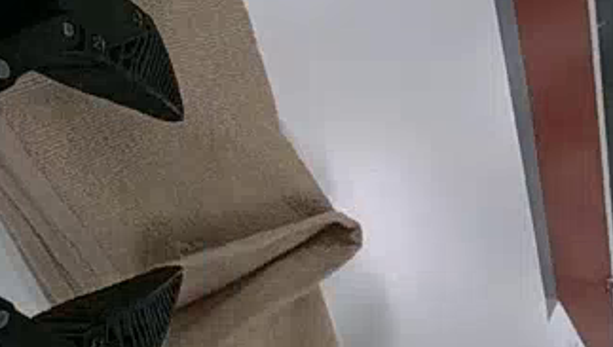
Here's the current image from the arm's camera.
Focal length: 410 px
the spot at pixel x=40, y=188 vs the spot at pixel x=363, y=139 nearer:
spot at pixel x=40, y=188
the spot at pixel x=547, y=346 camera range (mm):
600
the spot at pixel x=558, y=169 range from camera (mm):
2526
